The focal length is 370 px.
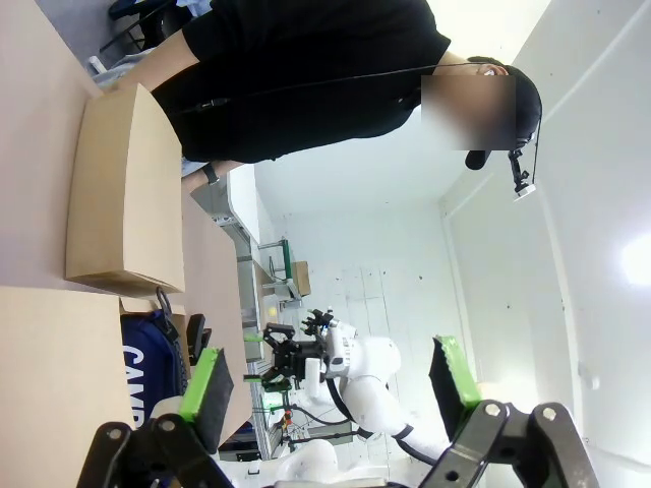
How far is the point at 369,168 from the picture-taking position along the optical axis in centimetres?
332.5

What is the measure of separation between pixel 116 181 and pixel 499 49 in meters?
2.744

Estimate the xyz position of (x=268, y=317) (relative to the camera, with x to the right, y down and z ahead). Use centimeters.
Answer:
(-33.9, 40.5, 214.8)

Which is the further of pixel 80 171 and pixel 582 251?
pixel 582 251

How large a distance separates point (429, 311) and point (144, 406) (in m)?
3.503

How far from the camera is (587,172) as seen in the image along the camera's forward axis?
1.794 metres

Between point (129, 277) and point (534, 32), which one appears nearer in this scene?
point (129, 277)

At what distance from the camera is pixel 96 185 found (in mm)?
353

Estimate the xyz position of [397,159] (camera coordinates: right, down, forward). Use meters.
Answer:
(0.647, -0.813, 3.216)

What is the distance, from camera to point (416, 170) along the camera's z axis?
3.383 metres

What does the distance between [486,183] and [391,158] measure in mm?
890

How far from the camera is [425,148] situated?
3095 mm

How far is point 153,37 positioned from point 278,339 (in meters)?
1.761

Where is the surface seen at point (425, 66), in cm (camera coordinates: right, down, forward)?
(19.3, -35.2, 63.4)

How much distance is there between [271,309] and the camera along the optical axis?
224.3 centimetres

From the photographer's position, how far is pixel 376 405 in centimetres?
71.3

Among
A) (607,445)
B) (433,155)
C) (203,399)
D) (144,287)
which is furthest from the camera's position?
(433,155)

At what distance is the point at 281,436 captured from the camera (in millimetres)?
2163

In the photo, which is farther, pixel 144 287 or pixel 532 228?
pixel 532 228

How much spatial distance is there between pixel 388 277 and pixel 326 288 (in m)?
0.644

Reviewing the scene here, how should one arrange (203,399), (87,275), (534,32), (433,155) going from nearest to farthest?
1. (203,399)
2. (87,275)
3. (534,32)
4. (433,155)

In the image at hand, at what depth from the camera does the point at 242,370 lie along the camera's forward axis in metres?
1.070

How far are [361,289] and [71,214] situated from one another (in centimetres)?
345.0
